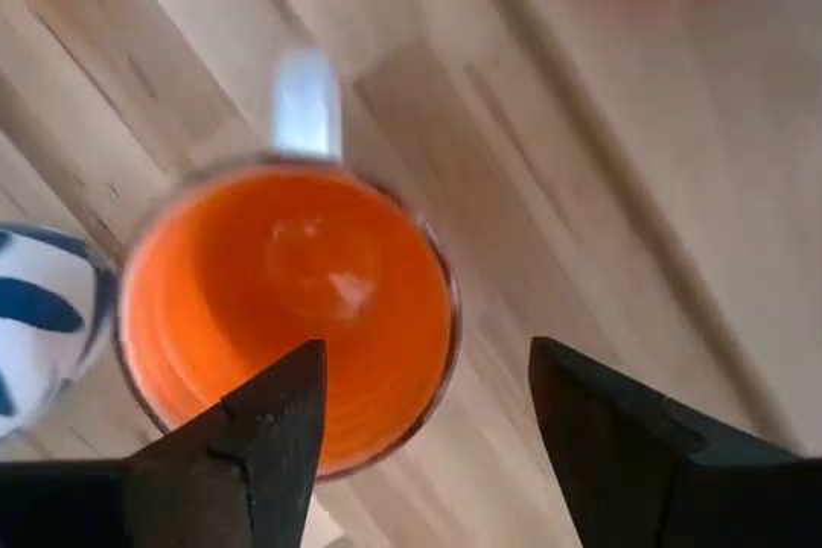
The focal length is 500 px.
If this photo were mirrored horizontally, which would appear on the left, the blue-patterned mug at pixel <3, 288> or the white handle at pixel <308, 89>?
the white handle
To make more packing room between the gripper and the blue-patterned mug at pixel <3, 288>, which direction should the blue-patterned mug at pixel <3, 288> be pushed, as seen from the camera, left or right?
left
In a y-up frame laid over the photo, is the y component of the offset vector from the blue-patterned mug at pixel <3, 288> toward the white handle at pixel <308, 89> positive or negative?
positive
